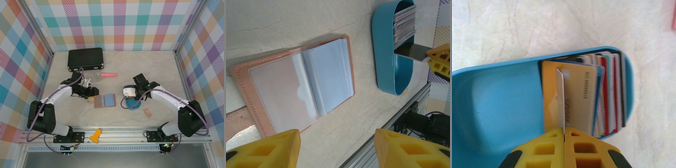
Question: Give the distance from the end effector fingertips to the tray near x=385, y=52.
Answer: Roughly 19.9 cm

